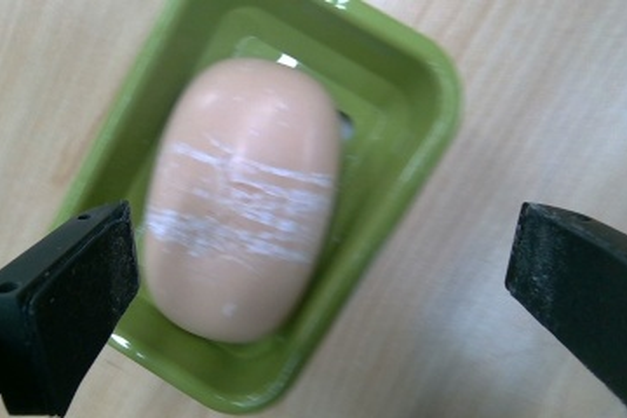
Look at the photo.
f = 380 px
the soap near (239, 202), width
0.056 metres.
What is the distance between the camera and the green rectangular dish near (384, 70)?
0.119 metres.
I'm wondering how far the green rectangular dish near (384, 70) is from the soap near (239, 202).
0.062 metres.
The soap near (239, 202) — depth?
0.112 metres.
